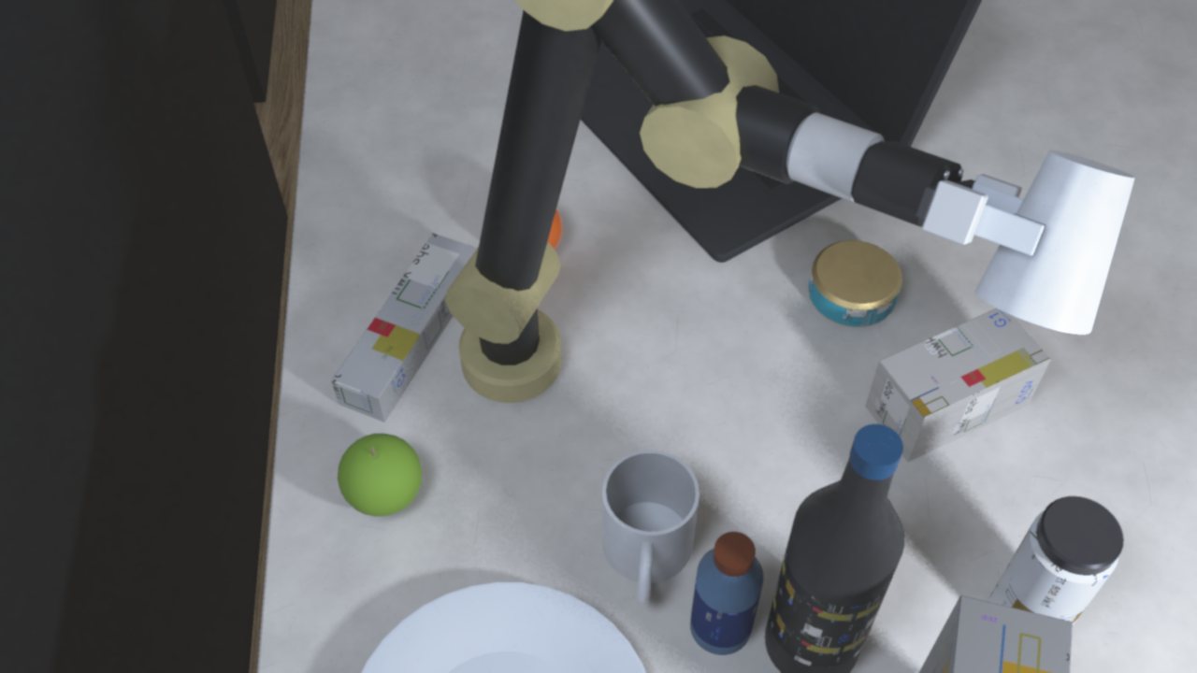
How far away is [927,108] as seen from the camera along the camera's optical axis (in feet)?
4.139

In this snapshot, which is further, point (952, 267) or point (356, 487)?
point (952, 267)

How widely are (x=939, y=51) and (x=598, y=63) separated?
375 millimetres

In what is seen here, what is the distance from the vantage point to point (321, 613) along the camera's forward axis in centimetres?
102.4

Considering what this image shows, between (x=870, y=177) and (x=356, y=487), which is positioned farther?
(x=356, y=487)

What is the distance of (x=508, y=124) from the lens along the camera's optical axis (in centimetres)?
87.7

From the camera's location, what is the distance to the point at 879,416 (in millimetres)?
1122

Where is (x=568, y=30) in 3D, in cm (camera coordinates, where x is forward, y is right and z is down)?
(76.0, -1.8, -18.5)

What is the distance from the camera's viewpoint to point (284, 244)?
7.529 feet

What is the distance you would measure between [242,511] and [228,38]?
73.3 centimetres

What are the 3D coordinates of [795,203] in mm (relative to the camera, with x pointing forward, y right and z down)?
(1271, 199, -135)

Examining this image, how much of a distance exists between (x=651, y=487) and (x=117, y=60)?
2.668ft

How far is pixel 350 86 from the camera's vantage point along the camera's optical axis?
1.392 meters

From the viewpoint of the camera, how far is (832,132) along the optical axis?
2.638 feet

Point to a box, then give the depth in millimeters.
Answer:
(957, 381), 1069 millimeters

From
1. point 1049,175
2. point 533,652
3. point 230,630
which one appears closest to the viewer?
point 1049,175

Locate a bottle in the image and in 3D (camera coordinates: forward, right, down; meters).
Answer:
(838, 562), at (0.830, 0.158, 0.149)

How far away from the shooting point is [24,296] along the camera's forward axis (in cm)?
111.5

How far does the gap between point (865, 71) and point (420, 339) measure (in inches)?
21.42
